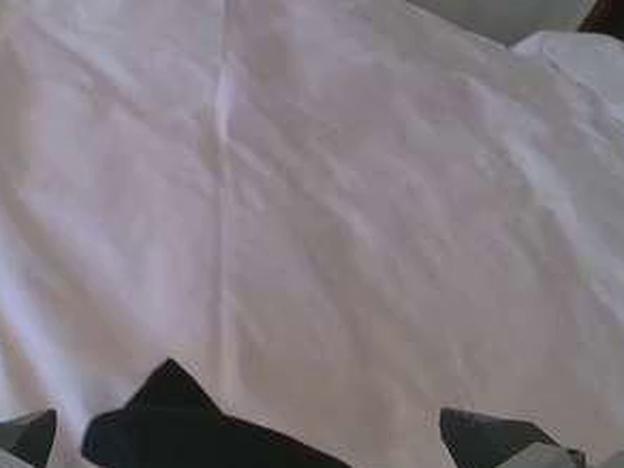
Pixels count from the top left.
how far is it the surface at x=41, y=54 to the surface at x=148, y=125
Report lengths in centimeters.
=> 12.1 centimeters or so.
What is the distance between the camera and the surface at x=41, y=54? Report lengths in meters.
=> That's 0.663 meters.
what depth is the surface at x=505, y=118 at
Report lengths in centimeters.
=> Around 112.1 centimeters.
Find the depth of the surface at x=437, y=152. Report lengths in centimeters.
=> About 90.1 centimeters from the camera.
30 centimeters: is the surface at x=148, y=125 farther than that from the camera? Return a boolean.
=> true
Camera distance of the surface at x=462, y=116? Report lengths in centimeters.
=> About 105.0 centimeters.
